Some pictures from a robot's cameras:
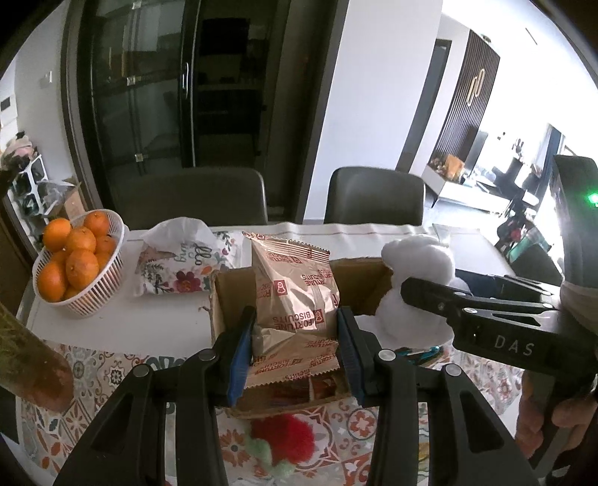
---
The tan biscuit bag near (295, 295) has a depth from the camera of 10.5cm.
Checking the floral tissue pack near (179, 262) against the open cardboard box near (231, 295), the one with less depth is the open cardboard box.
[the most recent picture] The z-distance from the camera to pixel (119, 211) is 42.0cm.
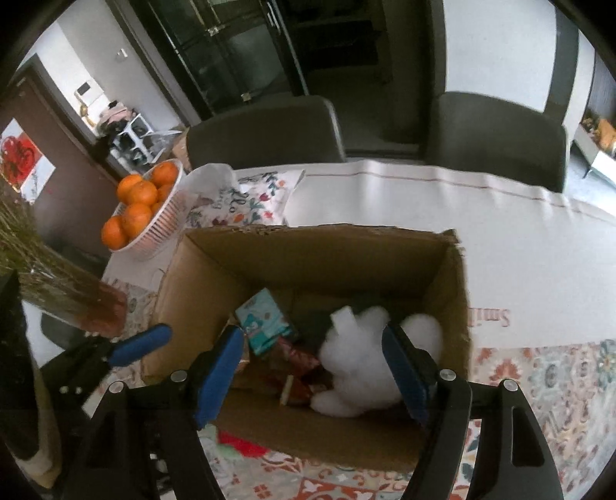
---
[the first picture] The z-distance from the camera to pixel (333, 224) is 56.6cm.
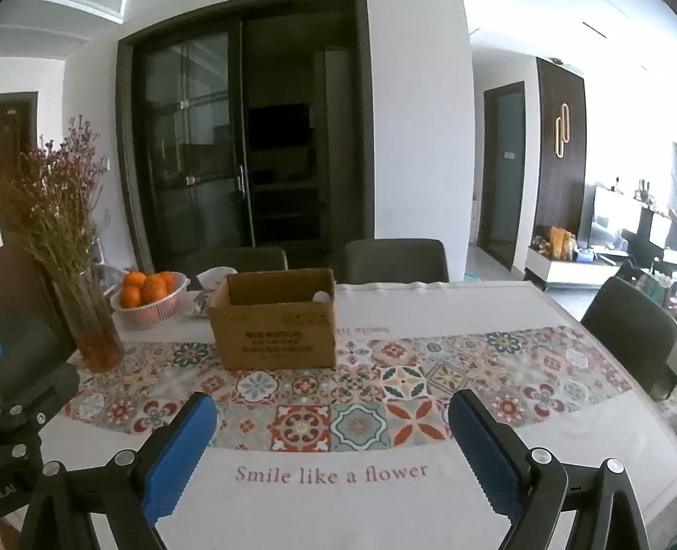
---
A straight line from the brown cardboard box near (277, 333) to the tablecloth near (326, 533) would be 35.1cm long.
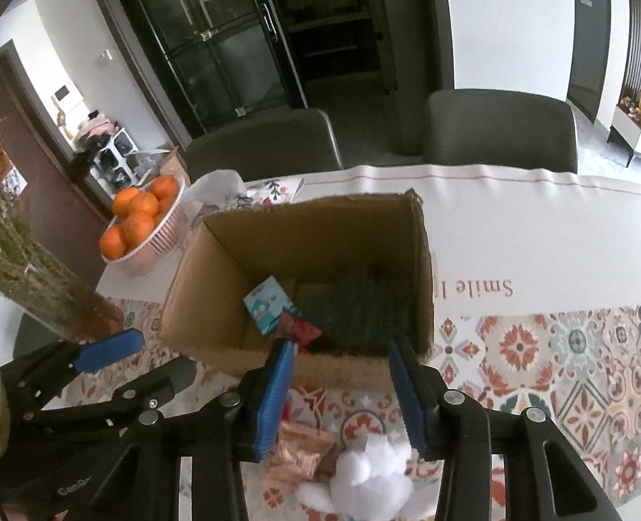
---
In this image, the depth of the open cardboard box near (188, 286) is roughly 27.4cm.
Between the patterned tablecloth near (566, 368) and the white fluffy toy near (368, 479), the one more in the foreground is the white fluffy toy.
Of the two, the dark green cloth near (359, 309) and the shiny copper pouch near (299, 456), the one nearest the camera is the shiny copper pouch.
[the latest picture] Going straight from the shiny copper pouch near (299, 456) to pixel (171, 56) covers 178.0cm.
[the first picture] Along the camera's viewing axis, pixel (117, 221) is 37.4cm out.
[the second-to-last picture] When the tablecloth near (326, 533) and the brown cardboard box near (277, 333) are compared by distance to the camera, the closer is the tablecloth.
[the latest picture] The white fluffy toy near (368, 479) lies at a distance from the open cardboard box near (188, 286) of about 25.5cm.
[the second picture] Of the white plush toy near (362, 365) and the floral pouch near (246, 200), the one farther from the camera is the floral pouch.
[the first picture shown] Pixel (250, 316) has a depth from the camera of 10.6cm.
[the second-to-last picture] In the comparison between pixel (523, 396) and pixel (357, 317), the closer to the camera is pixel (523, 396).
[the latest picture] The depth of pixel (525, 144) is 43.0cm.
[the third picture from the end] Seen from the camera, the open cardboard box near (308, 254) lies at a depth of 19.5cm.
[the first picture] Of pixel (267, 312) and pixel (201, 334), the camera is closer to pixel (267, 312).
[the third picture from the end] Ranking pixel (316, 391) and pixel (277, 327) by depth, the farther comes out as pixel (277, 327).
